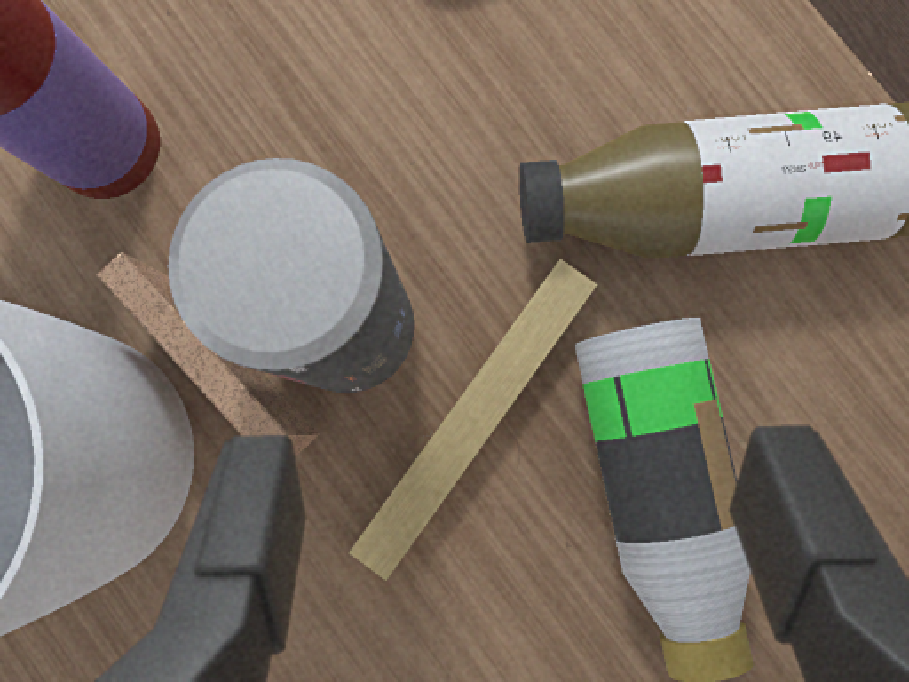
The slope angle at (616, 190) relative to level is 24°.
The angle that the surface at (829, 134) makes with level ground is 22°.
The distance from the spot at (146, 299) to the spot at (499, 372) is 12.9 cm.
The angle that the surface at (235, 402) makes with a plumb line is 90°.
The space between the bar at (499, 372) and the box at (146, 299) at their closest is 3.7 cm.
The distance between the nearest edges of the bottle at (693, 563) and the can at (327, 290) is 6.1 cm.
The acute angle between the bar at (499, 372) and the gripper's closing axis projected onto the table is 53°.
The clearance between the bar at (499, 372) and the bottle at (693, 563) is 0.7 cm.
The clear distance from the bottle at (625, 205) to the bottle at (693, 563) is 2.5 cm.
